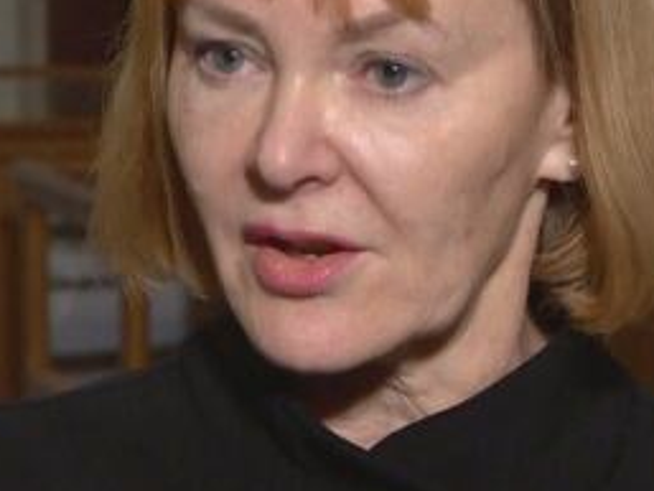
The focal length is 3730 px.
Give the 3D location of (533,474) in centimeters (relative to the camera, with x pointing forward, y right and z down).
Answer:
(193, 11, 12)

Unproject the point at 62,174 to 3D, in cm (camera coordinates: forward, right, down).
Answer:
(687, -49, -13)

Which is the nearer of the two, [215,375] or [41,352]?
[215,375]

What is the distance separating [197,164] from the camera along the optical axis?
1.85 metres

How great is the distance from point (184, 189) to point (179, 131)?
131 mm

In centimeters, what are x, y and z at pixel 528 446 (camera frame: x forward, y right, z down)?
(195, 10, 10)

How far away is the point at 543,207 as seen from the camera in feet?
6.63

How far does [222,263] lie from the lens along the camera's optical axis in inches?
72.6

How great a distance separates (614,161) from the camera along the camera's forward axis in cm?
195

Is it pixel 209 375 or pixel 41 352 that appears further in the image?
pixel 41 352

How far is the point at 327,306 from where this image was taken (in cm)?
183

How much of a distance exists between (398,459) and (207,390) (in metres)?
0.10

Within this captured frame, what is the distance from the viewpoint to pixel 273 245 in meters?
1.82

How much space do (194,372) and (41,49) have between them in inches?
383

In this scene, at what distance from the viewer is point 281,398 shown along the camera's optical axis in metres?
1.90

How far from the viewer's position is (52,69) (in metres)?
8.88

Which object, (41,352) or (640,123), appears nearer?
(640,123)

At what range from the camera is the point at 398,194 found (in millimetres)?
1834

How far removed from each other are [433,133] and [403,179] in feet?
0.09

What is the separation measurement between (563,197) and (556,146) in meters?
0.08

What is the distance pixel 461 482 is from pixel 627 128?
202 mm
